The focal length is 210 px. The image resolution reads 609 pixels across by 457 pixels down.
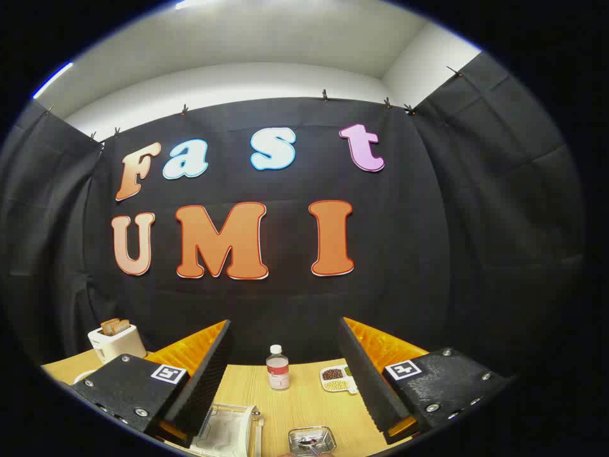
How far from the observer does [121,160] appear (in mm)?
687

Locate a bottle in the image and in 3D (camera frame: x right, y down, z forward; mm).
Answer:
[278,368], at (-52, 379, 383)

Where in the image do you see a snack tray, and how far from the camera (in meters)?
(337, 377), 0.432 meters

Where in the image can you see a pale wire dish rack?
[229,431]

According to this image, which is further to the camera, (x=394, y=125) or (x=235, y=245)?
(x=394, y=125)

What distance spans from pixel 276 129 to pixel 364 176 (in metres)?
0.415

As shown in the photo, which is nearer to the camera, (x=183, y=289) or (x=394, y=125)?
(x=183, y=289)

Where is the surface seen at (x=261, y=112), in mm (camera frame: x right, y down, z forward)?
(-175, -600, 784)

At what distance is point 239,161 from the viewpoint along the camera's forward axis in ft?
2.374

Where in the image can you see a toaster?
(116, 340)

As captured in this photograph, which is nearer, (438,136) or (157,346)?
(157,346)

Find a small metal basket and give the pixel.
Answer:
[311,439]

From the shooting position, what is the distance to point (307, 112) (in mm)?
802

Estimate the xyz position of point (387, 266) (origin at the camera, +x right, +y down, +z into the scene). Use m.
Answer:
(0.294, 0.150, 0.680)

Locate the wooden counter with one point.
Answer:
(302, 400)

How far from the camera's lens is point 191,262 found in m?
0.636

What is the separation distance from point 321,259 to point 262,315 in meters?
0.291

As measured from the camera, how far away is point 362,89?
93.1 centimetres

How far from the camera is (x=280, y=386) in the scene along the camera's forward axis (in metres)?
0.370

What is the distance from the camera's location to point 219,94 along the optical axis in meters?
0.837

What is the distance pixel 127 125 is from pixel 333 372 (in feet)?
5.644

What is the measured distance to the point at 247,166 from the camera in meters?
0.721

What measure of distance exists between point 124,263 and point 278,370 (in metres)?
0.761
